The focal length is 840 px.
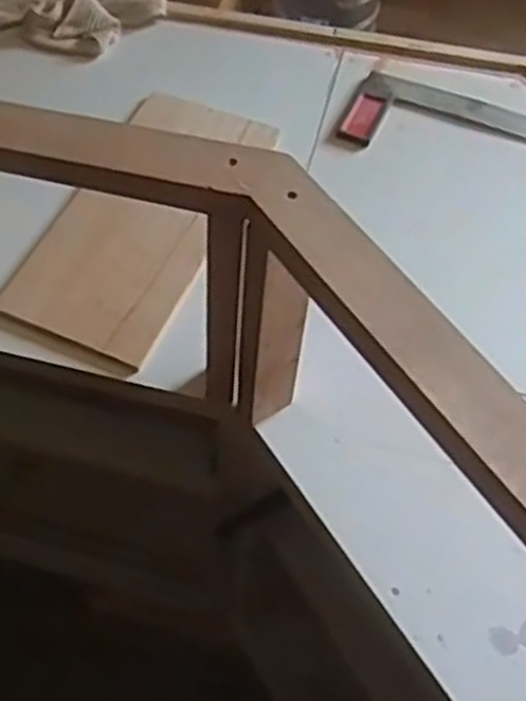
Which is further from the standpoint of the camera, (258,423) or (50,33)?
(50,33)

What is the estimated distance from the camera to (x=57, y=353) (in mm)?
852

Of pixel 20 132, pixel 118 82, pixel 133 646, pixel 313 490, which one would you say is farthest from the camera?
pixel 133 646

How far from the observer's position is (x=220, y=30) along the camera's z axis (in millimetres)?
1153

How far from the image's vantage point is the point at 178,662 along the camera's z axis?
1.333 meters

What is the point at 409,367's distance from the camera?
514mm

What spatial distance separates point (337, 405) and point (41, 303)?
32.2 cm

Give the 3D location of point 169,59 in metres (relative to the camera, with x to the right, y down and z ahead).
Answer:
(-0.125, -0.385, 1.107)

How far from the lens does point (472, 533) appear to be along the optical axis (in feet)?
2.477

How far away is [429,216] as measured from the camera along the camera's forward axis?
97.7 cm

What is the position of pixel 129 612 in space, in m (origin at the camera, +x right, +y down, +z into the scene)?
(-0.225, 0.437, 1.393)

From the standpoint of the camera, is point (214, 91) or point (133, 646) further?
point (133, 646)

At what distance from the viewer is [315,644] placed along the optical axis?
1.297 meters

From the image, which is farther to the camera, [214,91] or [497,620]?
[214,91]

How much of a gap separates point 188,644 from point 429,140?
0.844m

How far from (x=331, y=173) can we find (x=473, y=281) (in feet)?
0.688

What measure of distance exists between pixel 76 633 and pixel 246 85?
928 mm

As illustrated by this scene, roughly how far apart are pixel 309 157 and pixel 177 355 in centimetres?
33.1

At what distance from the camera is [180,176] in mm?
584

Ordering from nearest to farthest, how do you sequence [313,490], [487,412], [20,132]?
[487,412] < [20,132] < [313,490]

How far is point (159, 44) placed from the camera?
1.124 meters

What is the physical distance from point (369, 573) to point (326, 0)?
1876 millimetres

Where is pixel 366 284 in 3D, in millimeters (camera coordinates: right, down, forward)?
(64, -42, 545)
